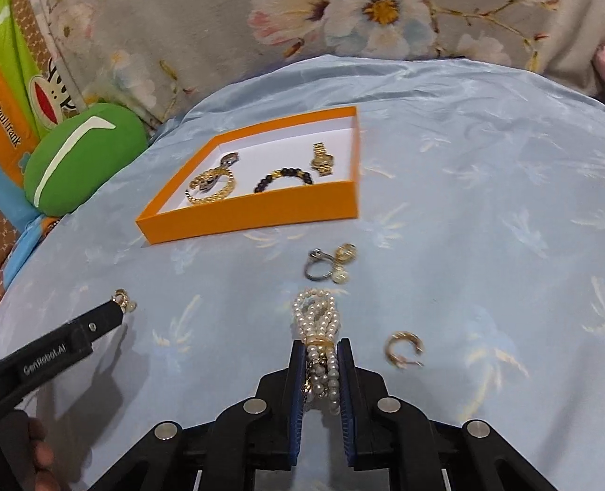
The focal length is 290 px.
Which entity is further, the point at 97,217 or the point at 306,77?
the point at 306,77

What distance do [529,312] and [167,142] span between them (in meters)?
0.638

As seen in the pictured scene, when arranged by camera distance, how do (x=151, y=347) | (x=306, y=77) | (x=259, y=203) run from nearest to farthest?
(x=151, y=347)
(x=259, y=203)
(x=306, y=77)

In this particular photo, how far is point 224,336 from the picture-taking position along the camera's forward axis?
161 millimetres

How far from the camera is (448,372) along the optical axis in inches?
4.35

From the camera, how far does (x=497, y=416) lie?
87 mm

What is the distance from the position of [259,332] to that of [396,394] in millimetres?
81

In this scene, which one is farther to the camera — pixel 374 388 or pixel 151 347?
pixel 151 347

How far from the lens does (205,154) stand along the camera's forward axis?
372mm

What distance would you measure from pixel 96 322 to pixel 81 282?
6.97 inches

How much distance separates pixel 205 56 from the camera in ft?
1.720

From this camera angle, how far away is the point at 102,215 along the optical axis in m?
0.400

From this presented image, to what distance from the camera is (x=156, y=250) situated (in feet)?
0.843

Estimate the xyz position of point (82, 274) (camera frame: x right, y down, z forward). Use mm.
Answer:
(-266, 26, 277)

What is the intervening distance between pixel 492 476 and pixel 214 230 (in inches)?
9.53

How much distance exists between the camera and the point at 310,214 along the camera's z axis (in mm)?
215

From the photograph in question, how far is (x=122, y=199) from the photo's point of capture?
0.422m

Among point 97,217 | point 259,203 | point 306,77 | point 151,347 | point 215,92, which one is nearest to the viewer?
point 151,347

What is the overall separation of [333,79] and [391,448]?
0.539 meters

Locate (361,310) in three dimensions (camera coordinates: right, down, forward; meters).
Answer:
(0.031, 0.034, 0.150)

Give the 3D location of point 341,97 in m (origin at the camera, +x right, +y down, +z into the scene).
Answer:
(0.062, -0.256, 0.449)

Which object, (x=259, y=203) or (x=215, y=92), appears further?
(x=215, y=92)

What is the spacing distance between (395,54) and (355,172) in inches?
18.42
